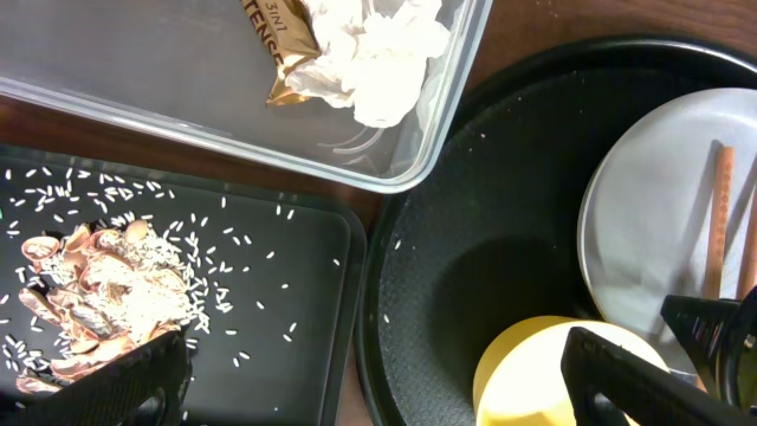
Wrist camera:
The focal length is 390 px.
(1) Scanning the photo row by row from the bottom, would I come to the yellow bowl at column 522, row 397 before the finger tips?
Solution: Yes.
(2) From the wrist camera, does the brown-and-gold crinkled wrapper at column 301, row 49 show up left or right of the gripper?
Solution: Left.
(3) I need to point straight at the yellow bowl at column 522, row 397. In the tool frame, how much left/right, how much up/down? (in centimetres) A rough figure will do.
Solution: 10 centimetres right, then 15 centimetres down.
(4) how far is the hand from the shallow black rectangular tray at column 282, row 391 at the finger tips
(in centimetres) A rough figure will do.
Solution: 20 centimetres.
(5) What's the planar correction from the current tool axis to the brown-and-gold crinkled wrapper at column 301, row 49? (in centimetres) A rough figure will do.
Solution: 4 centimetres left, then 6 centimetres up.
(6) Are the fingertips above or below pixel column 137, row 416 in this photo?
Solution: Above.
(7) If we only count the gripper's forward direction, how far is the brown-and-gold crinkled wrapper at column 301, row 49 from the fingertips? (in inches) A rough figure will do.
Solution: 6 inches.
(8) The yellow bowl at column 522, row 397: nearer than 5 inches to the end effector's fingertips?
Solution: No.
